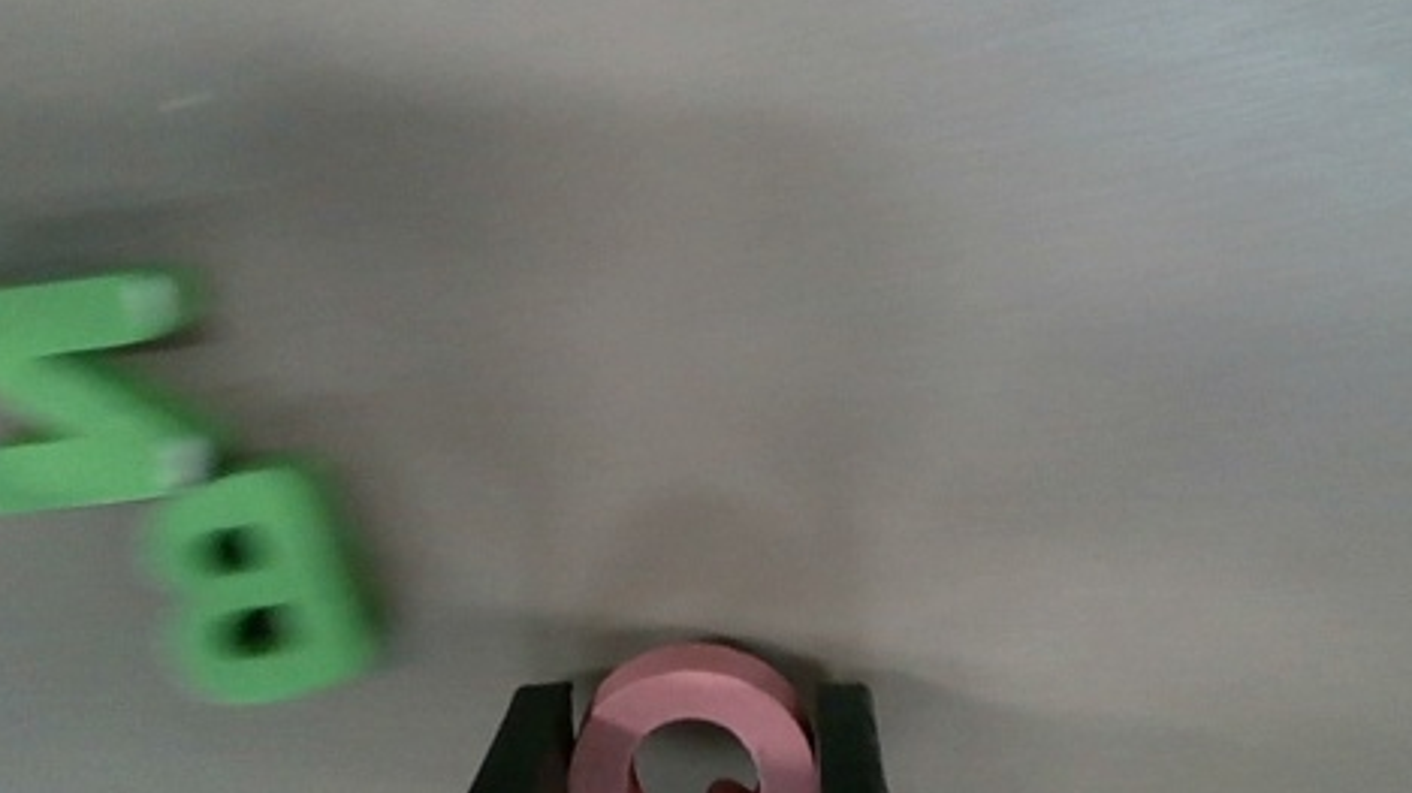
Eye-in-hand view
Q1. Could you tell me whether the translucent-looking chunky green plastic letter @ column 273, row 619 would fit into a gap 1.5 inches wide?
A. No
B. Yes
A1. B

